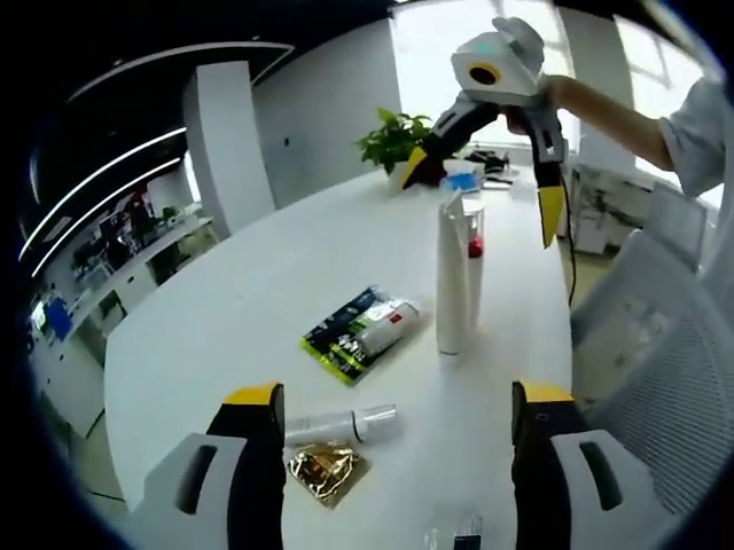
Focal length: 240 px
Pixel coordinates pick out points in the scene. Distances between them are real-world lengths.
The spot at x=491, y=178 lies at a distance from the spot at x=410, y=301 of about 99 centimeters.
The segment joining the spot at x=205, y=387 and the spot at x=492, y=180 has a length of 123 centimeters.
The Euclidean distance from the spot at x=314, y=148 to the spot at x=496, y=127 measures 202 centimeters.
